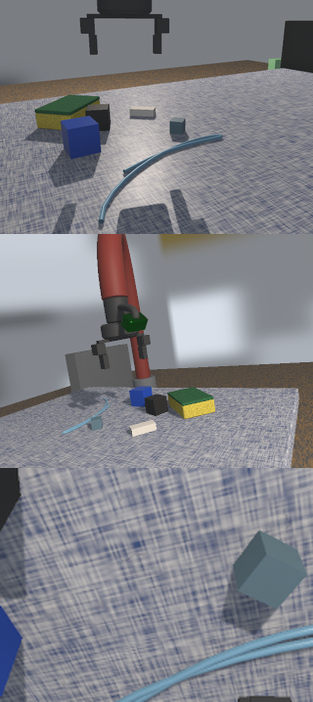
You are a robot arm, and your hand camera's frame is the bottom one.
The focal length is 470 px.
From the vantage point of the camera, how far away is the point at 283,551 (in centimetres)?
21.2

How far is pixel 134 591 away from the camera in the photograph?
237 mm

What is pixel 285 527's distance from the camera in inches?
8.51

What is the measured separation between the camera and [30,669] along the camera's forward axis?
269 millimetres

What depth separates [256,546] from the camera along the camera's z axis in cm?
21.2
